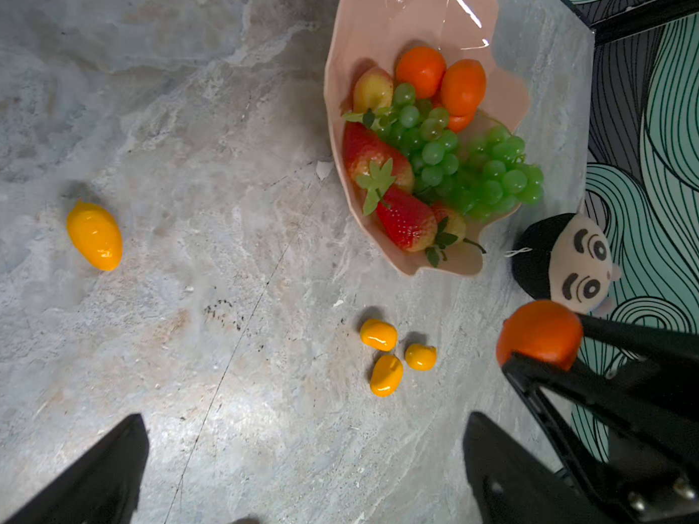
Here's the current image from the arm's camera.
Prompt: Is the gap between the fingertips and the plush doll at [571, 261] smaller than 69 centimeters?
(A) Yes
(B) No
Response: A

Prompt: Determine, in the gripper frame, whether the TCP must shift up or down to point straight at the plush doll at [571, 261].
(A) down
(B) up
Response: A

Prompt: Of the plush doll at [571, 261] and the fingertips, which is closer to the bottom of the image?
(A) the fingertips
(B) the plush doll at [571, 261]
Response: A

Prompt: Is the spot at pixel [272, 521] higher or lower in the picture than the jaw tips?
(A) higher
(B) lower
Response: B

